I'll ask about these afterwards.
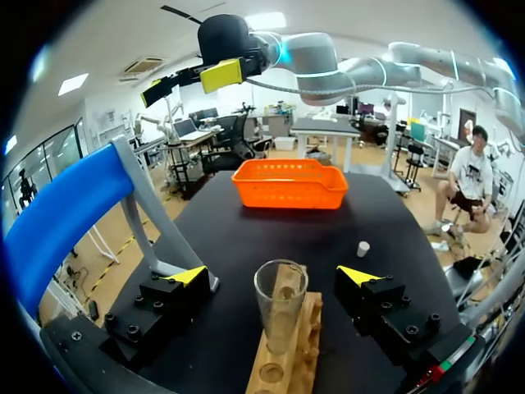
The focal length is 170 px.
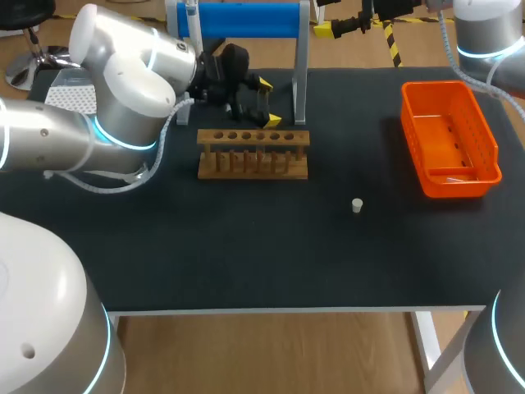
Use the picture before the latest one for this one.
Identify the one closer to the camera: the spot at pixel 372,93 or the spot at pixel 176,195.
spot at pixel 176,195
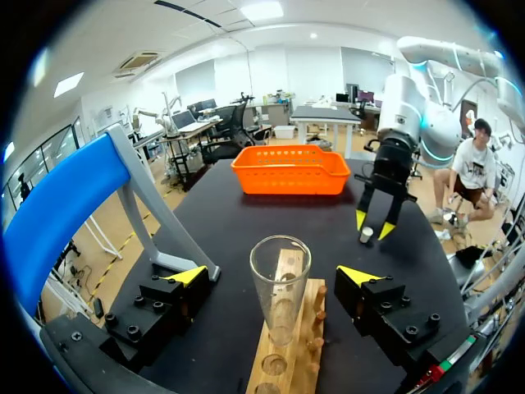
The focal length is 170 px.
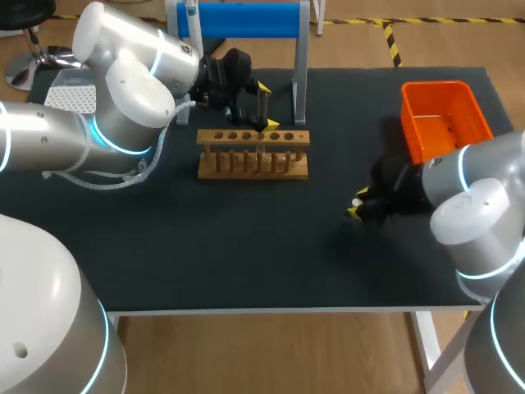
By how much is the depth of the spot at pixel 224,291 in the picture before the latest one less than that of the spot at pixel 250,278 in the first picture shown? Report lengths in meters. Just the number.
0.04
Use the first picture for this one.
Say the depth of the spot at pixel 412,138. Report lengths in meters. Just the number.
1.68
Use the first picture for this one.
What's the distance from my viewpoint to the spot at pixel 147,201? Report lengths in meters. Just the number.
0.17
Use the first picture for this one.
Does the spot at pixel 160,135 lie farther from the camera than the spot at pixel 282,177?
Yes
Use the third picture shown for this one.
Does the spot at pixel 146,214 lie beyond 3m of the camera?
No
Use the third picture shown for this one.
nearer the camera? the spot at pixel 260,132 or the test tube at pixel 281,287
test tube at pixel 281,287
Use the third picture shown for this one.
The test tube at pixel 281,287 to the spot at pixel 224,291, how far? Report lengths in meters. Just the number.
0.20
